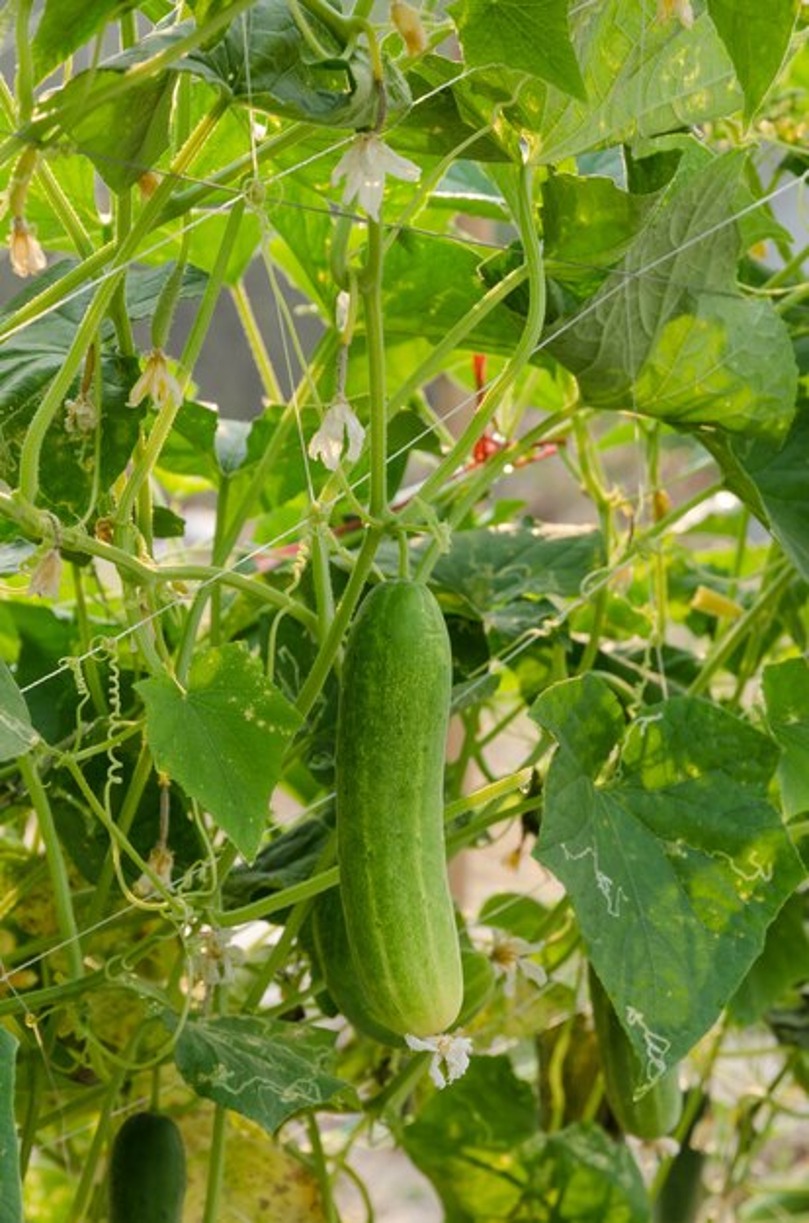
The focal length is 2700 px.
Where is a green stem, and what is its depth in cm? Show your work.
Position in the image: (98, 313)
Opposite edges: (20, 493), (219, 102)
Span in pixels = sqrt((219 - 20)^2 + (493 - 102)^2) = 439 px
Real span: about 17.5 cm
Depth = focal length * real span / span in pixels = 2700 * 17.5 / 439 = 107.6 cm
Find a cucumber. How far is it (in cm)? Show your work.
Position in the image: (399, 811)
Opposite edges: (391, 581), (407, 1034)
Span in pixels = sqrt((407 - 391)^2 + (1034 - 581)^2) = 453 px
Real span: about 18.2 cm
Depth = focal length * real span / span in pixels = 2700 * 18.2 / 453 = 108.5 cm
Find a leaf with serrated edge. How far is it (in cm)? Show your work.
Position in the image: (665, 856)
Opposite edges: (602, 680), (696, 1040)
Span in pixels = sqrt((696 - 602)^2 + (1040 - 680)^2) = 372 px
Real span: about 16.6 cm
Depth = focal length * real span / span in pixels = 2700 * 16.6 / 372 = 120.5 cm
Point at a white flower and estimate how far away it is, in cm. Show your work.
Position in the image: (372, 170)
Opposite edges: (342, 194), (397, 153)
Span in pixels = sqrt((397 - 342)^2 + (194 - 153)^2) = 69 px
Real span: about 2.6 cm
Depth = focal length * real span / span in pixels = 2700 * 2.6 / 69 = 101.7 cm
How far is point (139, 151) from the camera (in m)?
1.069
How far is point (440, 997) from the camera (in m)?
1.079
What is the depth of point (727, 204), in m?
1.259
